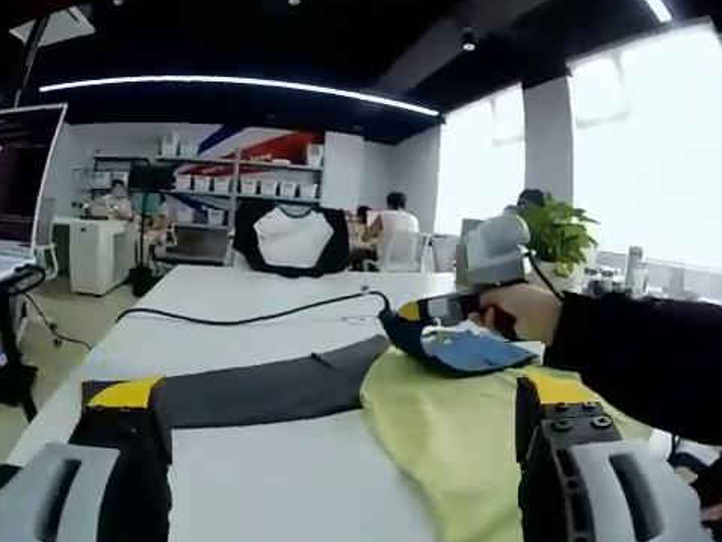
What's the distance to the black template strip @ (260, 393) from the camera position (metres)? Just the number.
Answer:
0.33
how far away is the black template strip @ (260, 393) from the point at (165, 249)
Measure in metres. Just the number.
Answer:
4.82
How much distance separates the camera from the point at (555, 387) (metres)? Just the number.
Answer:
0.09
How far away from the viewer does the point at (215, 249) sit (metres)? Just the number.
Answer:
4.74
